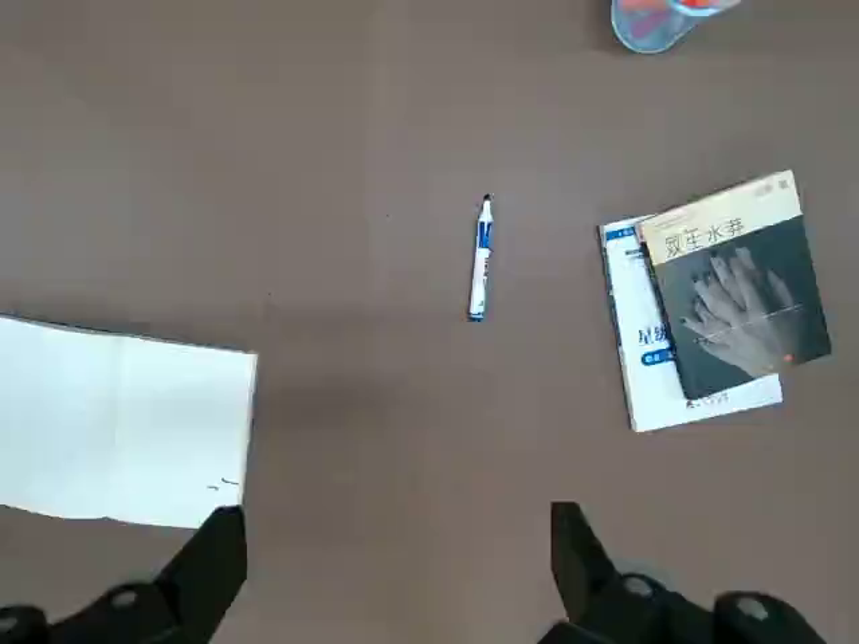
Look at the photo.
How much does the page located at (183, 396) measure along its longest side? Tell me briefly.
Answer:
Tip to tip, the page located at (183, 396) measures about 20.5 centimeters.
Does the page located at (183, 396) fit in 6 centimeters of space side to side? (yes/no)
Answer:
No.
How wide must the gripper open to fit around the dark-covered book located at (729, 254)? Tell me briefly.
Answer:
The span of the dark-covered book located at (729, 254) from edge to edge is 16.4 centimeters.
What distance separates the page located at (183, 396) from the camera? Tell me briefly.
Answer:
Seen from the camera, the page located at (183, 396) lies at a depth of 56.8 centimeters.
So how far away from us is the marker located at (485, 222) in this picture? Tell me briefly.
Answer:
The camera is separated from the marker located at (485, 222) by 55.8 centimeters.
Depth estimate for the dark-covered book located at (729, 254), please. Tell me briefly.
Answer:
From the lens, the dark-covered book located at (729, 254) is about 55.3 centimeters away.
